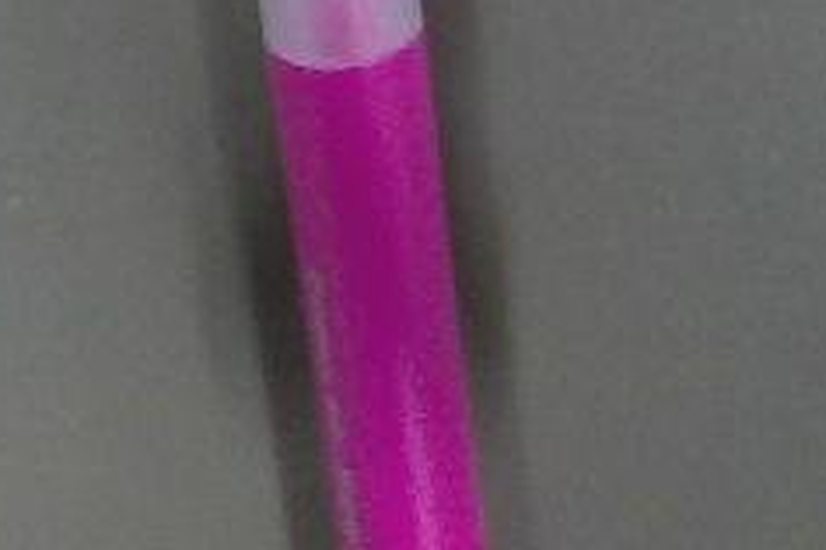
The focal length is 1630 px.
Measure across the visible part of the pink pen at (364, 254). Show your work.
True size ≈ 1.5 cm
Edges: (300, 263), (446, 244)
Size in the image = √((446 − 300)² + (263 − 244)²) = 147 px
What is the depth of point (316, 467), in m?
0.18
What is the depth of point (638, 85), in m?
0.17
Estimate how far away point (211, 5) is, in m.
0.17
